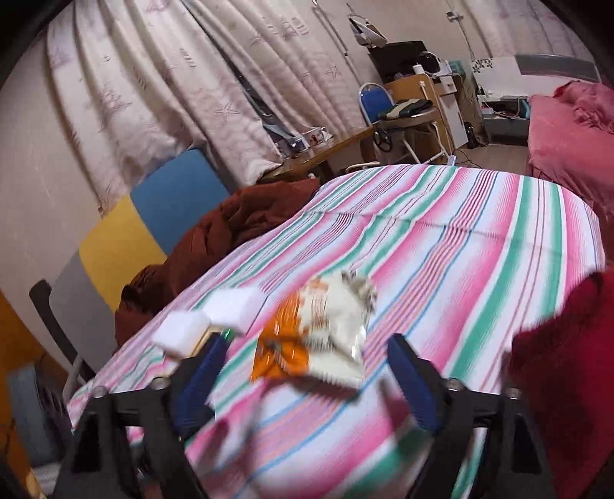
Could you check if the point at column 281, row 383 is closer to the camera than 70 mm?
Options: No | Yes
No
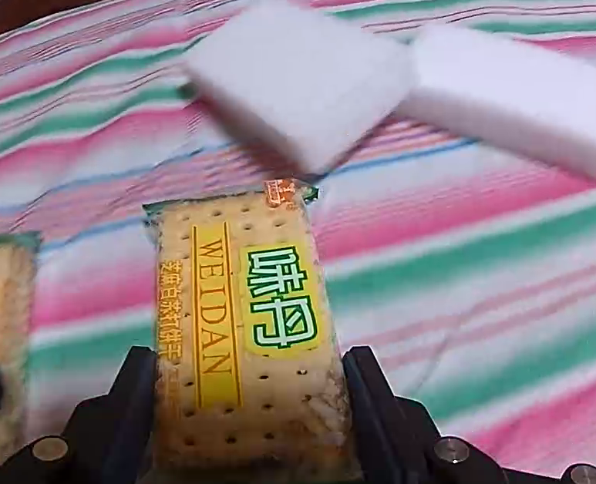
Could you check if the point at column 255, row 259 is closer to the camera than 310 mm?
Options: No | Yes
Yes
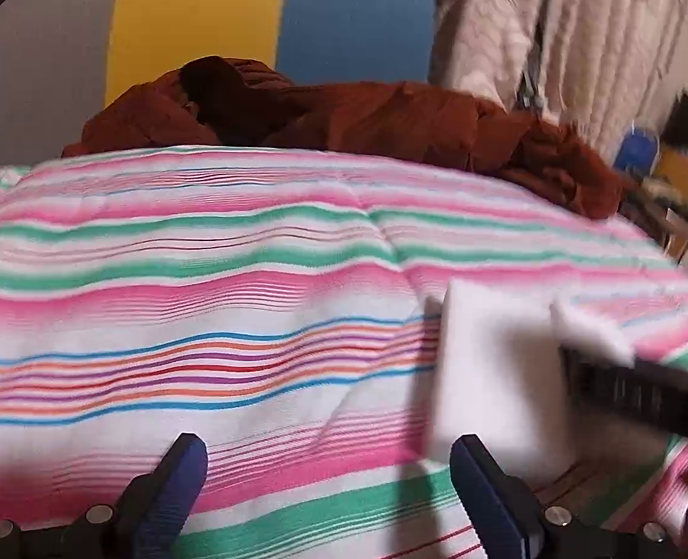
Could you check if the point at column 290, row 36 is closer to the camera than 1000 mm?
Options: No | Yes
Yes
